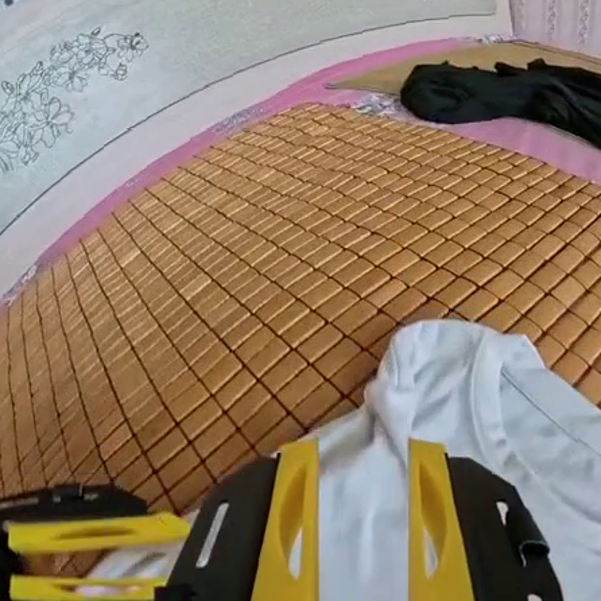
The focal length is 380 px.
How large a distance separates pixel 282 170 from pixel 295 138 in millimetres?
131

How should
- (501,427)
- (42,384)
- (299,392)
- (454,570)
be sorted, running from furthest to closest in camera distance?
(42,384), (299,392), (501,427), (454,570)

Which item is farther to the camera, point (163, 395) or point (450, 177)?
point (450, 177)

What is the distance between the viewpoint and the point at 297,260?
0.428 metres

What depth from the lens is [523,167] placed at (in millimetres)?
474

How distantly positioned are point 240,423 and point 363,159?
0.436 m

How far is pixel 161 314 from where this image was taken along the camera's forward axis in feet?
1.437

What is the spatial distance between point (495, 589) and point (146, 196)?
2.609 ft

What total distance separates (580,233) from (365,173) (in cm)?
28.8

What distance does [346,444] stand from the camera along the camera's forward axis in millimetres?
245

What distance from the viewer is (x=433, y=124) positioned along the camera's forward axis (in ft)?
2.053

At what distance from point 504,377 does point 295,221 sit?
324 millimetres

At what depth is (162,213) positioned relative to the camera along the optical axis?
2.085 feet

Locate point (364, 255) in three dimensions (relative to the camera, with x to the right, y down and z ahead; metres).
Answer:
(0.065, -0.048, 0.405)

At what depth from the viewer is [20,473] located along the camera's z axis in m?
0.349

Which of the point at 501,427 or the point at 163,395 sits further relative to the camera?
the point at 163,395

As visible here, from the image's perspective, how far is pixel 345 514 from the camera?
0.211m

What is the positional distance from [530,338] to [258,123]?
0.740 meters

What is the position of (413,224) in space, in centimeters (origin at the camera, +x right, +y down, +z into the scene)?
(12.2, -9.0, 42.7)

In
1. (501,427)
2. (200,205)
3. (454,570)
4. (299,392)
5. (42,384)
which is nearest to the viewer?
(454,570)

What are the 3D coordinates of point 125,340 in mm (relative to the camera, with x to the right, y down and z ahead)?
(-203, 35, 427)

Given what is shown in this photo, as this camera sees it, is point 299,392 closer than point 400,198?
Yes

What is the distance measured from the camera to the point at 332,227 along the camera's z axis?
457 mm
